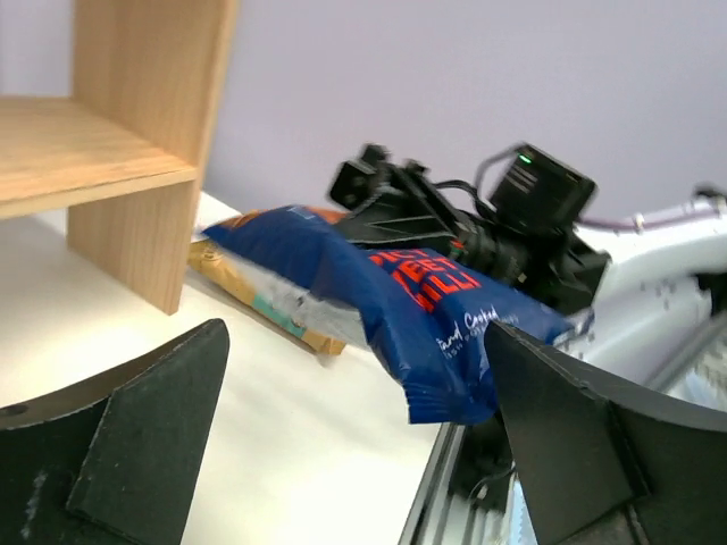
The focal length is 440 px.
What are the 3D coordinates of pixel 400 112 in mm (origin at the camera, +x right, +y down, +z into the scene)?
(62, -291, 785)

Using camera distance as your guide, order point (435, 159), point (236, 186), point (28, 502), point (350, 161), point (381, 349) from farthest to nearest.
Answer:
point (236, 186) → point (435, 159) → point (350, 161) → point (381, 349) → point (28, 502)

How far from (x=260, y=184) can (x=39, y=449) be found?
3.033ft

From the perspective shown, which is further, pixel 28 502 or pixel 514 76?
pixel 514 76

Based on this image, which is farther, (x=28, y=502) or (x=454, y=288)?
(x=454, y=288)

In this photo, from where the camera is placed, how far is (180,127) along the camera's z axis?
1.560 ft

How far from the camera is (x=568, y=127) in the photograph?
0.698 meters

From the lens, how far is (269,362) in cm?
58.4

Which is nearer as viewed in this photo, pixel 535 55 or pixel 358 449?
pixel 358 449

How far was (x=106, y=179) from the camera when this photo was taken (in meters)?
0.398

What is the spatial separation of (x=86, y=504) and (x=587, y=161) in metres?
0.784

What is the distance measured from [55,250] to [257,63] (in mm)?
496

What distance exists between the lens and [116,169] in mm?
418

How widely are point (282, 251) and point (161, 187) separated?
0.386 meters

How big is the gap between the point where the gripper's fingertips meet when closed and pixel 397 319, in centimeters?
1.7

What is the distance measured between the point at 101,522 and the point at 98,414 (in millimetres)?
20

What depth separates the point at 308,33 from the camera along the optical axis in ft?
2.597

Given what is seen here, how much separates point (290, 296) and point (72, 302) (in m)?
0.488

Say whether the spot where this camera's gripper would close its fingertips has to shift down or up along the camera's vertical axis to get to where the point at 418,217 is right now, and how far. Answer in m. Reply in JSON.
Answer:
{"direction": "up", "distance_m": 0.057}

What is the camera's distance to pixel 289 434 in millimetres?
502

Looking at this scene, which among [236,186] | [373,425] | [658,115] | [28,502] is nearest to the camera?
[28,502]

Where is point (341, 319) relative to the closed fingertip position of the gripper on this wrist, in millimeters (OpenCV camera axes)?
(-7, -3, 22)

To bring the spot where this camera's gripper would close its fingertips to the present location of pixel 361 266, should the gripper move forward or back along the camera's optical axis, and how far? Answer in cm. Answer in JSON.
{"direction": "forward", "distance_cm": 2.5}

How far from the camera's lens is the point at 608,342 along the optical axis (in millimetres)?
490

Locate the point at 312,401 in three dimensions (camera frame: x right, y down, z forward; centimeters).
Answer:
(-6.6, 15.7, 55.7)

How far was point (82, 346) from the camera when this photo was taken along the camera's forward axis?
19.64 inches

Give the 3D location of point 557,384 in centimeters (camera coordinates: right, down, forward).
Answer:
(4.3, 2.4, 9.9)
